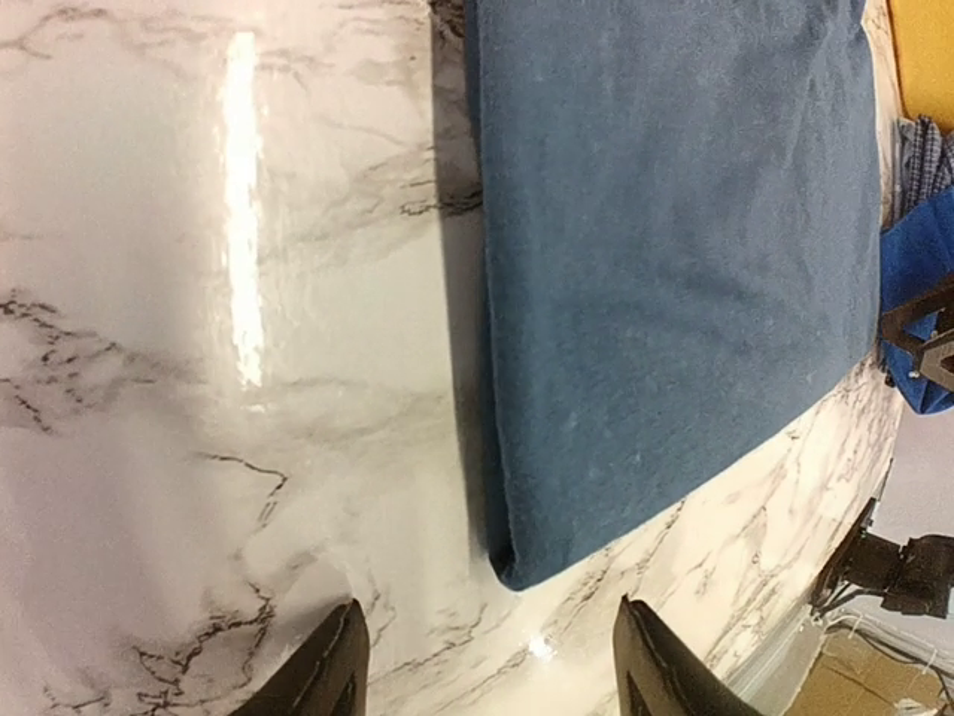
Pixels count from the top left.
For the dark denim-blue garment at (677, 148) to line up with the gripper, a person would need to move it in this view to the left.
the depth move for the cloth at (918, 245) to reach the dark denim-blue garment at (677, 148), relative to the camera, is closer
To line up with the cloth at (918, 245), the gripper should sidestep right.
